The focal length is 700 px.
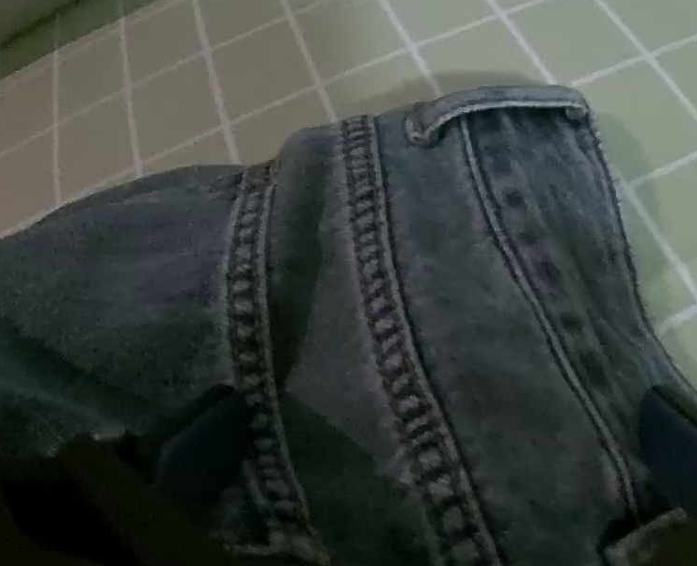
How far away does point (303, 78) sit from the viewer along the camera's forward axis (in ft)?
0.84

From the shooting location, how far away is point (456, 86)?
0.23 meters

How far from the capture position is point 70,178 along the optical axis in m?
0.26

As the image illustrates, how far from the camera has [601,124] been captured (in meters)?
0.21

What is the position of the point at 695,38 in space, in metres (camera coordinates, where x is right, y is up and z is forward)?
(0.125, 0.088, 0.221)

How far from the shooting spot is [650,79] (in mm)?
217

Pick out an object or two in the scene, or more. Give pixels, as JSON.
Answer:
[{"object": "jeans", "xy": [435, 250]}]

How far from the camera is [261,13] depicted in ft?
0.92

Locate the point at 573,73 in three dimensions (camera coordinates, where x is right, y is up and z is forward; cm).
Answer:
(7.7, 7.2, 22.6)

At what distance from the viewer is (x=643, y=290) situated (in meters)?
0.19

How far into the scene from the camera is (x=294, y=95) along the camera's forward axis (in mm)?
252
